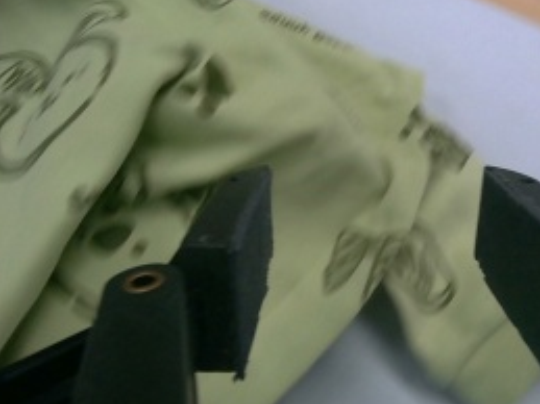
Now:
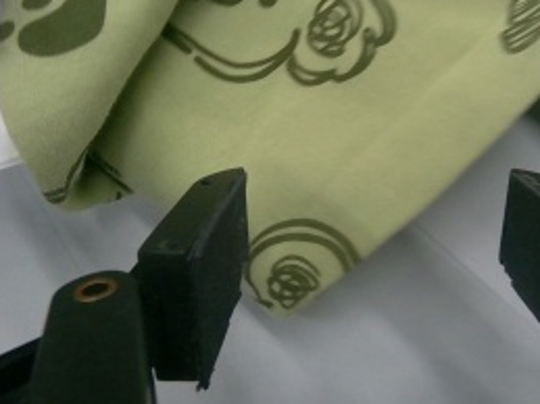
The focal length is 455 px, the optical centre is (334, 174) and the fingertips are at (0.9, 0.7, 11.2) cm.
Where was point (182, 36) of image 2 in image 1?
[66, 280]
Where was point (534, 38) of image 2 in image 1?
[346, 279]
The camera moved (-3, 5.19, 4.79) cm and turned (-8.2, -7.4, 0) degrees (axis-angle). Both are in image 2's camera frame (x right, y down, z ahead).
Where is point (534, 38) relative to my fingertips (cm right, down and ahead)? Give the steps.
Match in image 1: (346, 279)
Lens distortion: small
With the camera's turn undone = (346, 279) rotated by (8.2, 7.4, 0) degrees = (405, 213)
Disparity in y = 213 − 38 = 175 px
Pixels from centre = 213 − 174 = 39 px
Depth = (focal length × move down − pixels from centre × move ahead) ÷ disparity = (455 × 5.19 − 39 × 4.79) ÷ 175 = (2361.45 − 186.81) ÷ 175 = 2174.64 ÷ 175 = 12.4 cm
Right of the camera = (x − centre x) × depth ÷ focal length = (534 − 334) × 12.4 ÷ 455 = 5.5 cm
Down from the camera = (y − centre y) × depth ÷ focal length = (38 − 174) × 12.4 ÷ 455 = -3.7 cm
From the fingertips = (right, down, depth) − fingertips = (5.5, -3.7, 12.4) − (0.9, 0.7, 11.2) = (4.6, -4.4, 1.2) cm
Would the fingertips close on that exact spot? no
